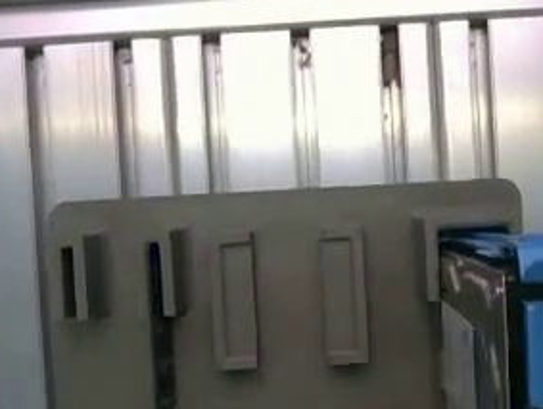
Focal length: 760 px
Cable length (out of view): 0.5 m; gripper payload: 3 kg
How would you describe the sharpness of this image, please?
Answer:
Somewhat soft and blurry
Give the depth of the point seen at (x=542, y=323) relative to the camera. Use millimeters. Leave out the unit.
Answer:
173
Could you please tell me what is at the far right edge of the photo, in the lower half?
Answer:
A partly visible object with a bright blue part
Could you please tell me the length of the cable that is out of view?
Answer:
The cable is 0.5 m long.
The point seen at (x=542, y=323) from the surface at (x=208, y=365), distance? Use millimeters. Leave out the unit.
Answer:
187
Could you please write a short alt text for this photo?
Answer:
A grey panel with several raised rectangular slots stands in front of a ribbed metal surface.
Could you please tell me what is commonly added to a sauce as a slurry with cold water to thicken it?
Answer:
Cornstarch
